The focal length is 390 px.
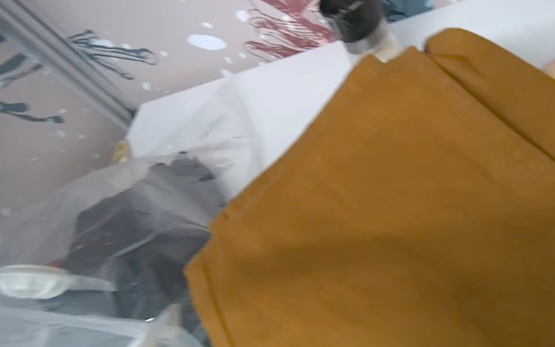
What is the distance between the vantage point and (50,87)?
2.591 feet

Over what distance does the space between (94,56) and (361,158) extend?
2.273ft

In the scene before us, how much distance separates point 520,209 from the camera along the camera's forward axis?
0.640 feet

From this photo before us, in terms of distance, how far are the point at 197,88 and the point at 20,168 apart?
31.8 centimetres

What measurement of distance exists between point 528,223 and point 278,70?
1.590 ft

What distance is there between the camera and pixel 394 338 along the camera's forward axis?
7.86 inches

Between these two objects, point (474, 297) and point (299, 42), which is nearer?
point (474, 297)

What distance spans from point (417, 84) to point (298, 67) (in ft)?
1.195

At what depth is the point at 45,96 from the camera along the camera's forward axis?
2.561ft

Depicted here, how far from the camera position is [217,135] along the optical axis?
24.60 inches

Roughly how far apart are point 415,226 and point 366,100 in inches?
3.69

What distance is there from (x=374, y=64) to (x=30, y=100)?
681 millimetres

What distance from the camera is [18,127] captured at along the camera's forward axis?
0.737m

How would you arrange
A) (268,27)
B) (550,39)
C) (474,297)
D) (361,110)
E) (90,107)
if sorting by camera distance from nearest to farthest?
(474,297) < (361,110) < (550,39) < (268,27) < (90,107)

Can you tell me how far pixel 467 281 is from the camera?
194mm

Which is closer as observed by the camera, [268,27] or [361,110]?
[361,110]

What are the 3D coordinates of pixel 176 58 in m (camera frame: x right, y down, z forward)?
(-0.172, -0.189, 0.750)

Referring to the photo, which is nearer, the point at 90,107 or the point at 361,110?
the point at 361,110

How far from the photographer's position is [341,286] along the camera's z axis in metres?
0.226

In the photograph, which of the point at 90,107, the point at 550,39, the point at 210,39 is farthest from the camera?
the point at 90,107

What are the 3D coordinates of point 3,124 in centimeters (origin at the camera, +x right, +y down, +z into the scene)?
(-44.0, -7.0, 72.1)

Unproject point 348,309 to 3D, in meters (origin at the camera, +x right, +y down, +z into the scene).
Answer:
(0.043, 0.075, 0.218)

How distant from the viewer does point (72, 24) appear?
0.754 metres
